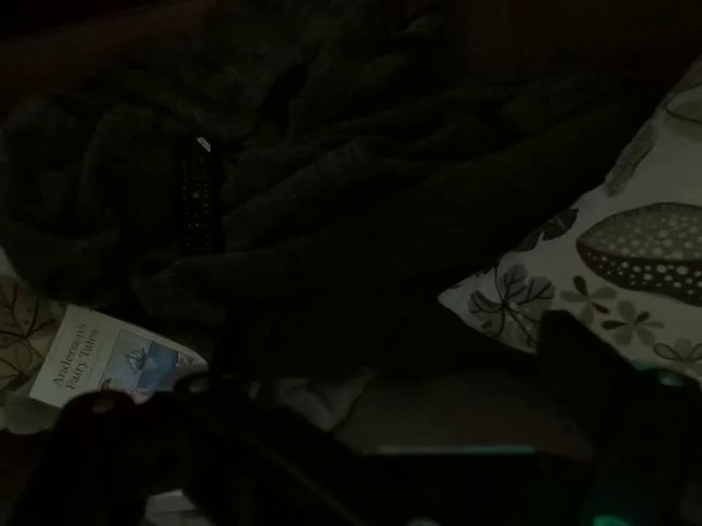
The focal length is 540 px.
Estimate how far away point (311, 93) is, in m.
0.630
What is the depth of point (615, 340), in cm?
52.6
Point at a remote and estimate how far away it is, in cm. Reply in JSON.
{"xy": [199, 198], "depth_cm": 67.9}
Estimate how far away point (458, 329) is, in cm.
70.1
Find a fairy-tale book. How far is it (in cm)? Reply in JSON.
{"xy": [110, 357], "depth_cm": 65.9}
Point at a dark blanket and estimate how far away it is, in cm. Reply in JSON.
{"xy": [351, 190], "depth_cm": 61.3}
